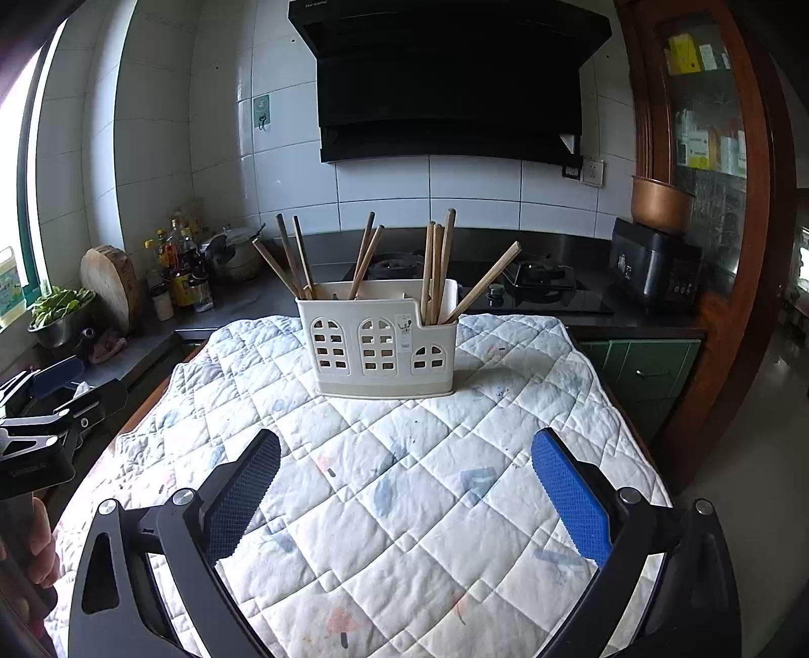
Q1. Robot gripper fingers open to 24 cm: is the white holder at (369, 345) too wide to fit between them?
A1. No.

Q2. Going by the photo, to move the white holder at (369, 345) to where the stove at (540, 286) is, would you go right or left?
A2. Right.

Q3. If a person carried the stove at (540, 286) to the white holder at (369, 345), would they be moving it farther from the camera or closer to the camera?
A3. Closer.

